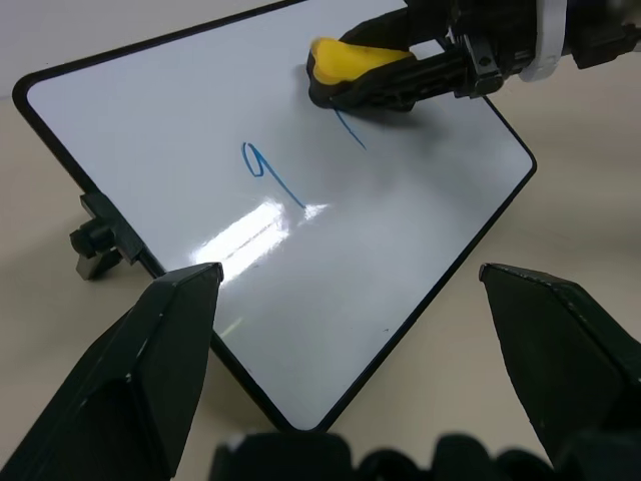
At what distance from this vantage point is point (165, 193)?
172mm

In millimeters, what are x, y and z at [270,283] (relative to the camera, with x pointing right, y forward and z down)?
(-22, 179, 19)

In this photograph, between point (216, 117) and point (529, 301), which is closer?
point (529, 301)

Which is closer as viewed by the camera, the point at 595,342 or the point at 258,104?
the point at 595,342

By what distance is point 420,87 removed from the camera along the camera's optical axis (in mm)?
211

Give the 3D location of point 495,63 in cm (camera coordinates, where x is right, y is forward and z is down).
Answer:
(8.7, 19.4, -8.9)

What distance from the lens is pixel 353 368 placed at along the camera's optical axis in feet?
0.591

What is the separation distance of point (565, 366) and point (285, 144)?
171 millimetres

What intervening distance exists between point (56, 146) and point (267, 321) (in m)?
0.113

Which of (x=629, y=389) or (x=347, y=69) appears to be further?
(x=347, y=69)

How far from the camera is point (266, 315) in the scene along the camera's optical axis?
17.3cm

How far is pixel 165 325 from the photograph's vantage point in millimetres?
68

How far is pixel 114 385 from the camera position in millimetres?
57

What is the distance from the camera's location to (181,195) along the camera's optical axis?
0.573 ft

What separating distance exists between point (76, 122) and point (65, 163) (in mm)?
20

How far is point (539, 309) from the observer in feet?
0.257

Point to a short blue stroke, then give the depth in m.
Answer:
(352,130), 0.236 m

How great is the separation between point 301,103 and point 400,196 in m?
0.079
